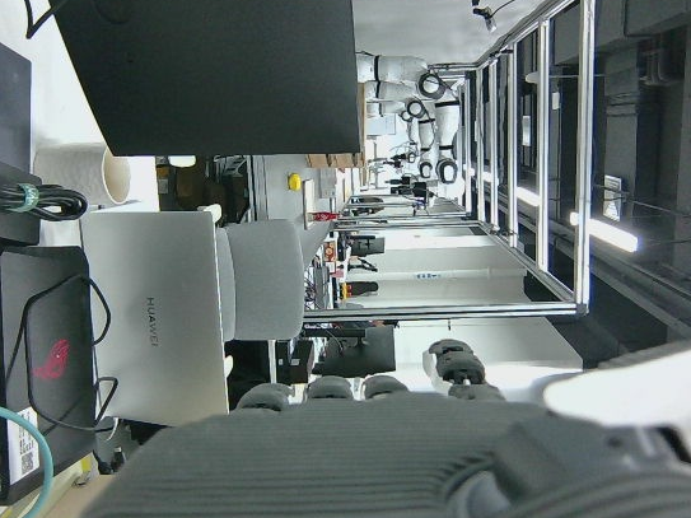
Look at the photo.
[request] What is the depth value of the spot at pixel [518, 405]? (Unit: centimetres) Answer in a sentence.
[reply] The spot at pixel [518, 405] has a depth from the camera of 10.7 cm.
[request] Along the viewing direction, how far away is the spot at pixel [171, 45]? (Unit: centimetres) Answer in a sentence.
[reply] The spot at pixel [171, 45] is at a depth of 65.3 cm.
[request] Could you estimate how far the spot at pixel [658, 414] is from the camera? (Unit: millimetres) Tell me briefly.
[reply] The spot at pixel [658, 414] sits 150 mm from the camera.
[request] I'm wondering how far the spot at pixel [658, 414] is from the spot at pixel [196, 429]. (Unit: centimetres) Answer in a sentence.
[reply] The real-world distance between the spot at pixel [196, 429] and the spot at pixel [658, 414] is approximately 11.6 cm.
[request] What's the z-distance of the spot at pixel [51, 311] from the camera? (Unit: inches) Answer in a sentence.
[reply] The camera is separated from the spot at pixel [51, 311] by 27.9 in.
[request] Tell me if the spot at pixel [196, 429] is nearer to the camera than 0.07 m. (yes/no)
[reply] No
